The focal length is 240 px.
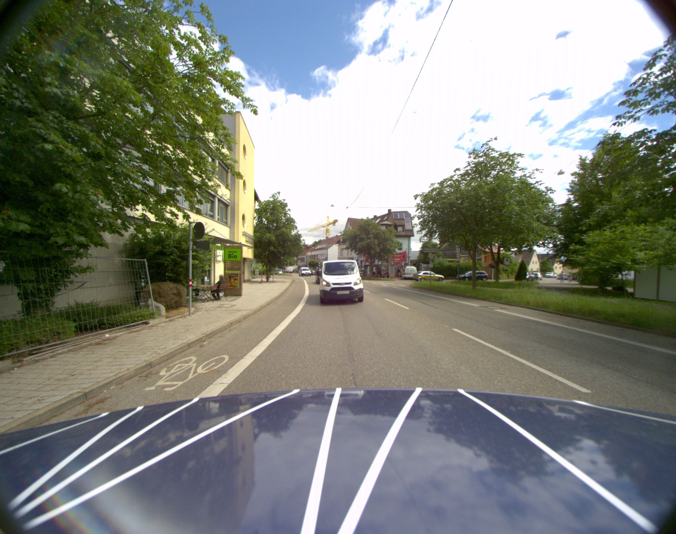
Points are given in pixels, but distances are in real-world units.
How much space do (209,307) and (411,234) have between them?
3648cm

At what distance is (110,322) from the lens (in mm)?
6663

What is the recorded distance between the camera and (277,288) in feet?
66.8

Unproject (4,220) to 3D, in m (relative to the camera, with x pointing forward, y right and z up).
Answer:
(3.47, -4.89, 0.72)

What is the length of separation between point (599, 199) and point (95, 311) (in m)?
28.2

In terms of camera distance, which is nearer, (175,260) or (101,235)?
(101,235)

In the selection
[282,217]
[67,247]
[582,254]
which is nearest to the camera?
[67,247]

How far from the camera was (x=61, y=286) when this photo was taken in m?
5.08

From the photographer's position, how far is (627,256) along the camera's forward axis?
1293 cm

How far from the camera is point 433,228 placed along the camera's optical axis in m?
16.4

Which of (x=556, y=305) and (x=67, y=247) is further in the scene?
(x=556, y=305)

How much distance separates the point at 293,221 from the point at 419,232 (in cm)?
1494

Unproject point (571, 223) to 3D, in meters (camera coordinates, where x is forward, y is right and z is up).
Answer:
(18.18, 17.82, 3.54)

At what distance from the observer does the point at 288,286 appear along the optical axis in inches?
845

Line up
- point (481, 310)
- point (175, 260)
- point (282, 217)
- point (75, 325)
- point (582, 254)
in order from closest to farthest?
1. point (75, 325)
2. point (175, 260)
3. point (481, 310)
4. point (582, 254)
5. point (282, 217)

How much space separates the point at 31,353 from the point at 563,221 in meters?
27.4

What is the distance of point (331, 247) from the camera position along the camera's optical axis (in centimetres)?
6683

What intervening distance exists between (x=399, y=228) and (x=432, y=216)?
91.1 feet

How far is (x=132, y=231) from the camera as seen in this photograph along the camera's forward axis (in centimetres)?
711

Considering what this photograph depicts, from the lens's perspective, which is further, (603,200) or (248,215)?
(248,215)

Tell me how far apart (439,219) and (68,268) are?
1611cm

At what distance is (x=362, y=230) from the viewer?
117 ft

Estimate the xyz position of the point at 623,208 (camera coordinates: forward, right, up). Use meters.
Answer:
(8.02, 9.60, 2.06)
